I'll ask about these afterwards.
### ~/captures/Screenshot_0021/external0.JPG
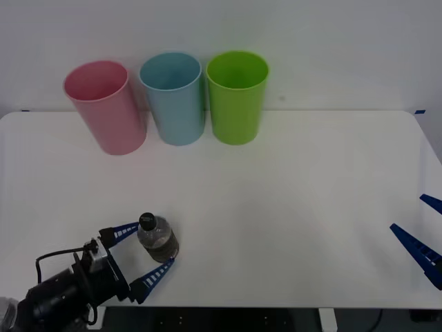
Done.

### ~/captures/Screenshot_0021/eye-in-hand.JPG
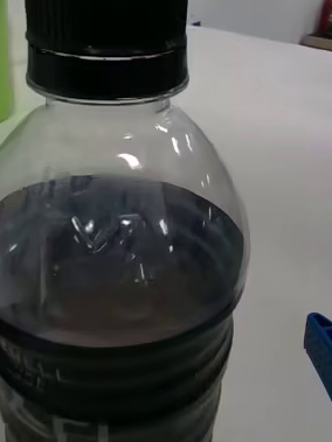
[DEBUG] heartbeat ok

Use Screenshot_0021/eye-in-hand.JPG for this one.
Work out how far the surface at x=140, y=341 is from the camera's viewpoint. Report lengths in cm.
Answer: 9.3
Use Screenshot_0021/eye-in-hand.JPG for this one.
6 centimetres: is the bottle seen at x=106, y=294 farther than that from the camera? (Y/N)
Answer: Y
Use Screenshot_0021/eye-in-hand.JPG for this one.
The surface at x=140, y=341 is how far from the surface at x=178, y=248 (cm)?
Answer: 2.0
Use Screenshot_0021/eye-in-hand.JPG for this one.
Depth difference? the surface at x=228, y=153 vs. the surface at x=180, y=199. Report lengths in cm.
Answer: 34.3
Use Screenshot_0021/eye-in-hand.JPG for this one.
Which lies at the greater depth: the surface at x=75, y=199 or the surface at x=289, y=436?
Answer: surface at x=289, y=436
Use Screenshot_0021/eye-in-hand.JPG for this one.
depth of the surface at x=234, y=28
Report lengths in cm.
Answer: 107.3
